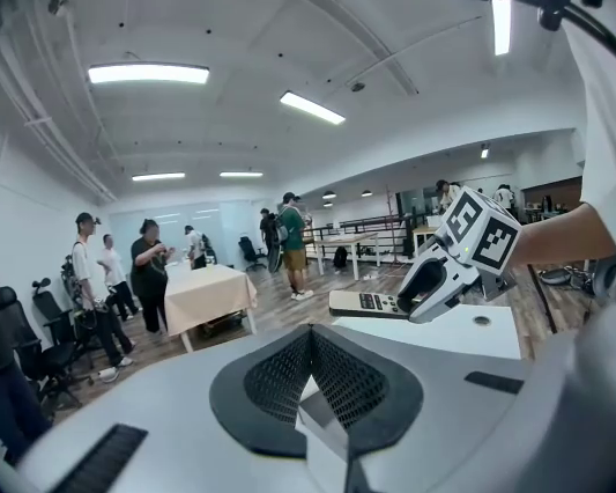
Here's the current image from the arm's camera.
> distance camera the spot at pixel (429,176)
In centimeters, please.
587.7 cm
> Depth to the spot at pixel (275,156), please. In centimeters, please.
532.1 cm
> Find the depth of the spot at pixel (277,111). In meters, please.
3.113 m
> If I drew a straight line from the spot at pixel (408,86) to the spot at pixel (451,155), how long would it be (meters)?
4.666 m
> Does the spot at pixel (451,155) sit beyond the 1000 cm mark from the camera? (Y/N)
N
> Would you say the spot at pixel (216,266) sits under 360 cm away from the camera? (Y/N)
Y
